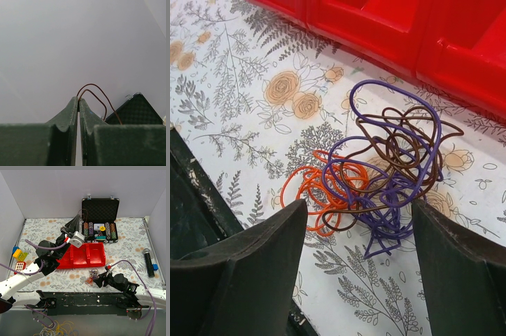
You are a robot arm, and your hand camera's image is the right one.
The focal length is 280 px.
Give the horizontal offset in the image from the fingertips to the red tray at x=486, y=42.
The lateral move that lines the hand up with the red tray at x=486, y=42 is 3.8 inches right.

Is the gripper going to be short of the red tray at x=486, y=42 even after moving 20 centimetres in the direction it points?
No

